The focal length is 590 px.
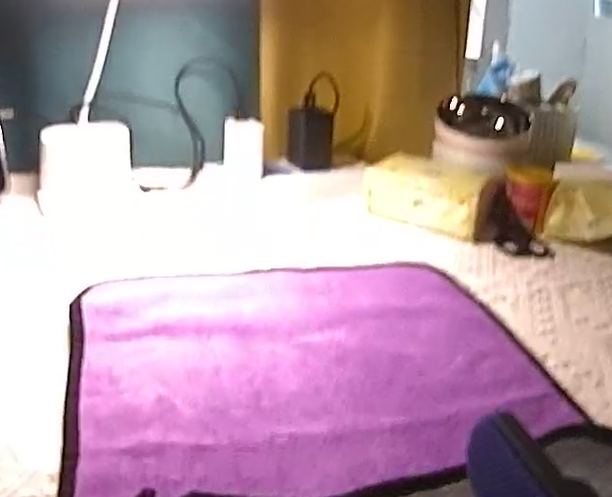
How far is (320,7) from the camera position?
640 mm

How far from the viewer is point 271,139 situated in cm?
70.3

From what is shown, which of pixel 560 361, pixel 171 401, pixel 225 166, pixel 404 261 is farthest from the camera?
pixel 225 166

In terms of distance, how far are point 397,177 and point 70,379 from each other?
385 mm

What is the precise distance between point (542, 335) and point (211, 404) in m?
0.258

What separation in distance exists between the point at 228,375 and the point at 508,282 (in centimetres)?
28.1

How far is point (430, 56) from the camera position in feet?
2.256

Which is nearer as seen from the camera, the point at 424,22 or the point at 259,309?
the point at 259,309

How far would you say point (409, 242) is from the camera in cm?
55.6

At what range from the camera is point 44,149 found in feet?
1.756

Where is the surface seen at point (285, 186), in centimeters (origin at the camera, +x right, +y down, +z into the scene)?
(-2.1, -6.7, 62.3)

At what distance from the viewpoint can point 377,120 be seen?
0.710 metres

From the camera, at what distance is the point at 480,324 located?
1.373 ft

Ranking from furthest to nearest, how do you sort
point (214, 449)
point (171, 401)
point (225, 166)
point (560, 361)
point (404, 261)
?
1. point (225, 166)
2. point (404, 261)
3. point (560, 361)
4. point (171, 401)
5. point (214, 449)

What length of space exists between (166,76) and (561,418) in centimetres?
50.8

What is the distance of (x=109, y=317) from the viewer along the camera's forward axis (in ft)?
1.216

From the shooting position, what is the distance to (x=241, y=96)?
0.653 m

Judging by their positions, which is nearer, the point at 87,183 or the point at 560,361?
the point at 560,361

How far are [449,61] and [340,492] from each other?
59.5 cm

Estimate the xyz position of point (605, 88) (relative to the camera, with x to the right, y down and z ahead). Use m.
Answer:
(1.419, -0.734, 2.396)

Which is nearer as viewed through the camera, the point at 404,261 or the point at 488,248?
the point at 404,261

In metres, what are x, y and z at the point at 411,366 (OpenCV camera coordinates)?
(0.068, 0.074, 0.363)

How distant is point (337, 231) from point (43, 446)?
36.0cm
